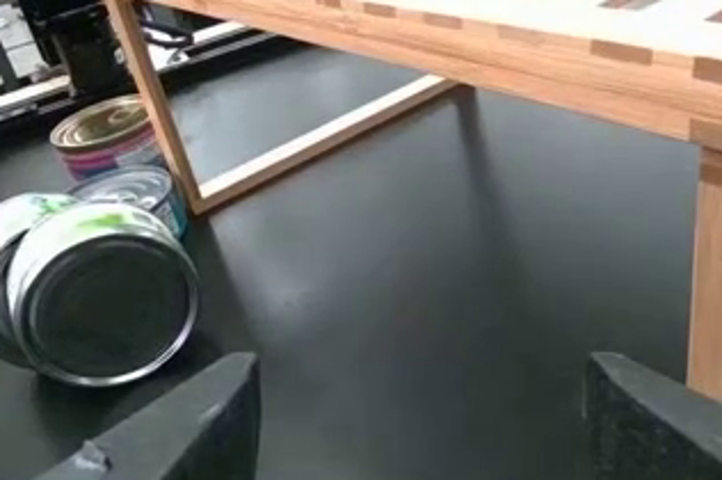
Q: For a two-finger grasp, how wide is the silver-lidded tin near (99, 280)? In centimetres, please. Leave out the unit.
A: 8.5
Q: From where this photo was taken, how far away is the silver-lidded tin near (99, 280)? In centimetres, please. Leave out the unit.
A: 33.4
